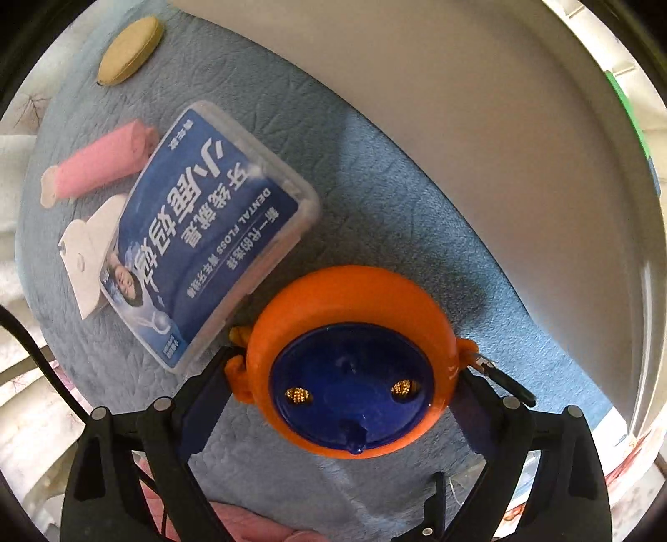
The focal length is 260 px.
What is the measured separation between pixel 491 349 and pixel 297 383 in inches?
4.43

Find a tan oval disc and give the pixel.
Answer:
(129, 50)

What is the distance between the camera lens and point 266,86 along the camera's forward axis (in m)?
0.101

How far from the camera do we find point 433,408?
0.082 metres

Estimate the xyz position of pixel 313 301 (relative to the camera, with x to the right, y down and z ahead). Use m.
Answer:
(-0.006, 0.007, 0.077)

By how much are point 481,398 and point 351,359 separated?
0.153 ft

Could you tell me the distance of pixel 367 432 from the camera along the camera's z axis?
8.3 cm

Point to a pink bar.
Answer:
(97,168)

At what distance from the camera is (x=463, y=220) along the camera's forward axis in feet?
0.361

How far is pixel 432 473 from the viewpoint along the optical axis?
0.150 metres

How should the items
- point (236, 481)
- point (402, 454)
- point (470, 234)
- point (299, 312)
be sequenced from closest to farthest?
point (299, 312) → point (470, 234) → point (402, 454) → point (236, 481)

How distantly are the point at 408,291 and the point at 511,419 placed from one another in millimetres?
55

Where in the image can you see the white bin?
(479, 124)

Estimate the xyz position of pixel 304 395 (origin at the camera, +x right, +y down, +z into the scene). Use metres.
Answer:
(-0.010, 0.040, 0.081)

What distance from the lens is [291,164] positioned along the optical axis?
0.110 meters

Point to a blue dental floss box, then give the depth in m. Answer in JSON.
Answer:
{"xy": [208, 271], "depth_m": 0.093}

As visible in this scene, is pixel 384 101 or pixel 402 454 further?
pixel 402 454

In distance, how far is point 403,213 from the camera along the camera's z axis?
11.2 cm

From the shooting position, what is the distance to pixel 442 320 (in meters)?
0.082

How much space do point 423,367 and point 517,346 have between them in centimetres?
9.4

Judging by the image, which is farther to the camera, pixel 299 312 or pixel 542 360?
pixel 542 360
